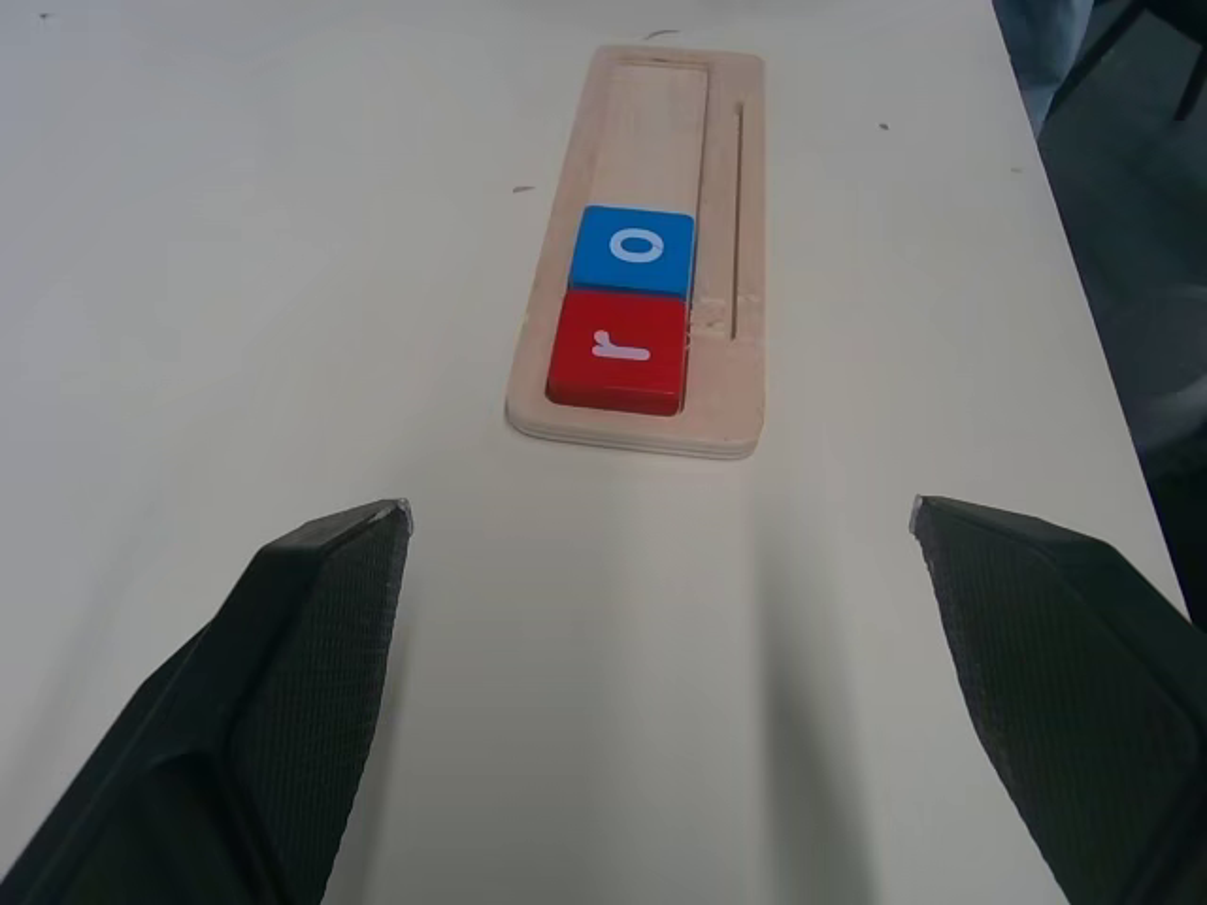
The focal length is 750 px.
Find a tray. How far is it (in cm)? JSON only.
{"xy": [653, 123], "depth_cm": 24.1}
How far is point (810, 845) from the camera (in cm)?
12.8
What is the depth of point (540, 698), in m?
0.14
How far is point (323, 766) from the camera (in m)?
0.07
